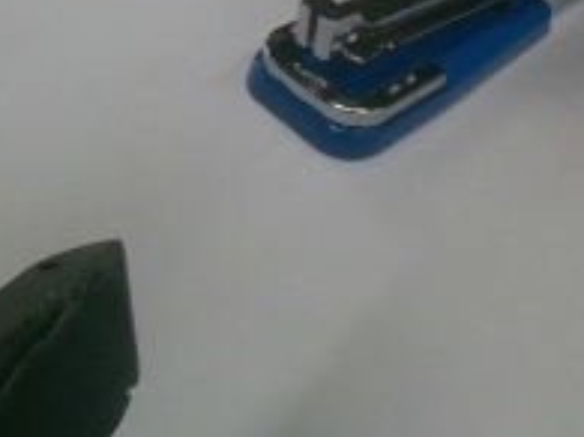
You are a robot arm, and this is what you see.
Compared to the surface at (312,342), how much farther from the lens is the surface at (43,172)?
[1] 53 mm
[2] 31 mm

[2] 31 mm

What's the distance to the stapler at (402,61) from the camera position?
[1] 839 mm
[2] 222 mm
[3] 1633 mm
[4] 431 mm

[2] 222 mm

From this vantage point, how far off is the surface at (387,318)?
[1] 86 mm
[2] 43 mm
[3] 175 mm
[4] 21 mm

[3] 175 mm

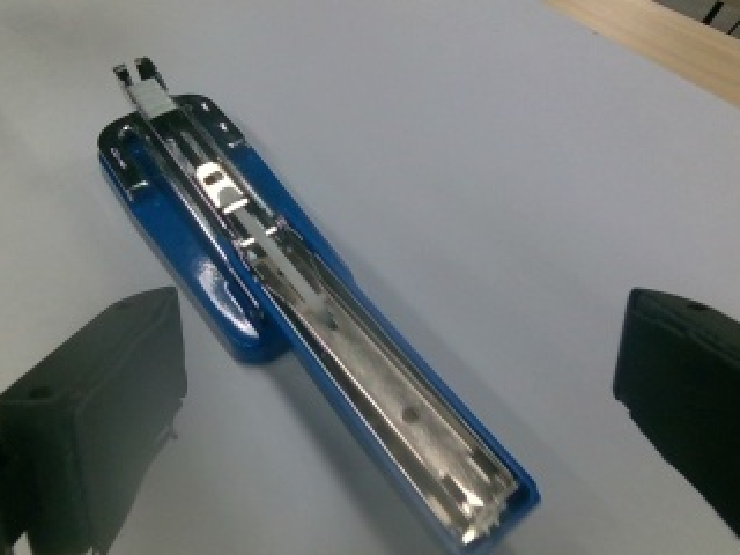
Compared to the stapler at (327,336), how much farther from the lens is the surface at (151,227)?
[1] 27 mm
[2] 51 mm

[2] 51 mm

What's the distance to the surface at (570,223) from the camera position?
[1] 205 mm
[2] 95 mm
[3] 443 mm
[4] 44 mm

[1] 205 mm

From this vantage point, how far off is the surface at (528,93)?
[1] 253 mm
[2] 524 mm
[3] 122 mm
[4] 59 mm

[1] 253 mm

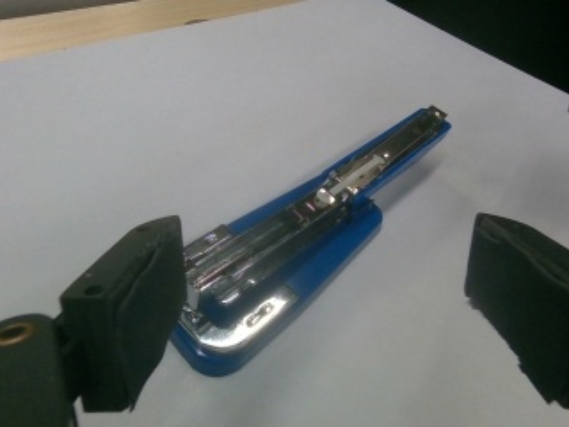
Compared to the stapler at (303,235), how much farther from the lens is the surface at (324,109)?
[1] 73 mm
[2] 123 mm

[2] 123 mm

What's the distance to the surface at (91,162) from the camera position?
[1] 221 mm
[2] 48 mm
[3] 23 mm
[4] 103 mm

[1] 221 mm

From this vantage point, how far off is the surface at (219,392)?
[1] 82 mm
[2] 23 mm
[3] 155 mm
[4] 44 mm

[3] 155 mm

